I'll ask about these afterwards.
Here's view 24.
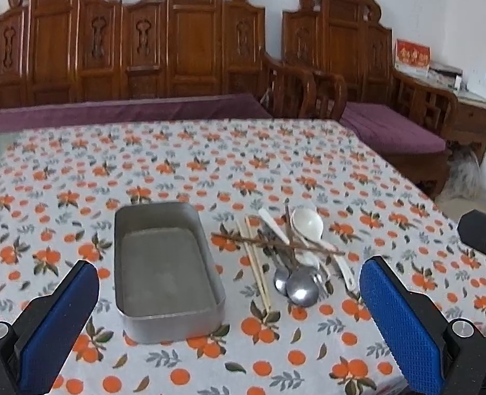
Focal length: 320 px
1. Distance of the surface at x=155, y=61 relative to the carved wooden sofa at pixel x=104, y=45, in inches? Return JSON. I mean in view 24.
{"result_in": 10.4}
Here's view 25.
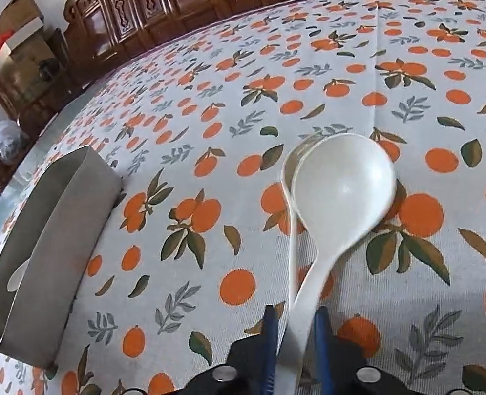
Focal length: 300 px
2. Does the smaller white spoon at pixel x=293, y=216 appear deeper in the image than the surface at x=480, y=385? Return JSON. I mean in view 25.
{"result": true}
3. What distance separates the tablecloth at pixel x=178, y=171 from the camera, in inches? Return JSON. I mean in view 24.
{"result_in": 26.4}
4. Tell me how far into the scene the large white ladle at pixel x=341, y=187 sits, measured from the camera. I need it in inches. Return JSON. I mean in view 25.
{"result_in": 6.1}
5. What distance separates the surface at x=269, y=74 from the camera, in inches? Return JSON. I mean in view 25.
{"result_in": 12.3}
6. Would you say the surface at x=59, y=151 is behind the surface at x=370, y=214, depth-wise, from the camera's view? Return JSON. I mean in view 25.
{"result": true}
